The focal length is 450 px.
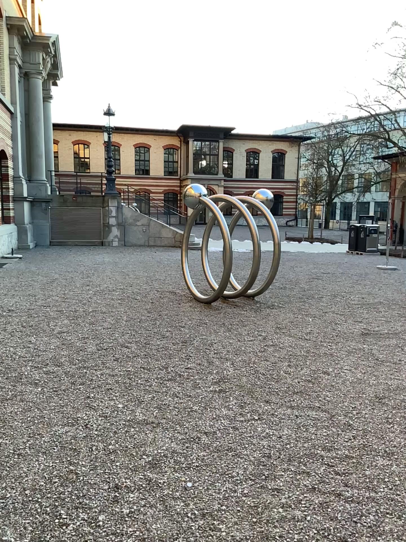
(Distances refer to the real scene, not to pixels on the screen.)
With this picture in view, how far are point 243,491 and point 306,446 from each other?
72 cm

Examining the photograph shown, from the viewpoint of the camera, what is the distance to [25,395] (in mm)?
3885

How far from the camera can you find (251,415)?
12.0 feet

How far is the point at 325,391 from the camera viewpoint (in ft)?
13.6

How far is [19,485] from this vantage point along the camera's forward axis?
266 cm

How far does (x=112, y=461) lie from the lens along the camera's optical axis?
2914 mm

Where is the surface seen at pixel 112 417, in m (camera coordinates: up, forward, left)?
(-1.20, 3.53, 0.71)

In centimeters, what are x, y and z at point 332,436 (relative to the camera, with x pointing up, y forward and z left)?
(-127, 334, -97)

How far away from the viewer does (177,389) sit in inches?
162

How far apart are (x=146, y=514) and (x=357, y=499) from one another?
121 cm

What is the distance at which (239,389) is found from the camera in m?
4.17

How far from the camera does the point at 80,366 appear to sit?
4.57 metres

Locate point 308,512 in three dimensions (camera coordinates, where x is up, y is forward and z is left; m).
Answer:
(-1.37, 2.47, -0.59)

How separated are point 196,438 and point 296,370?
1731mm

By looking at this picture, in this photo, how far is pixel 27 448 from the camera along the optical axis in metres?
3.06
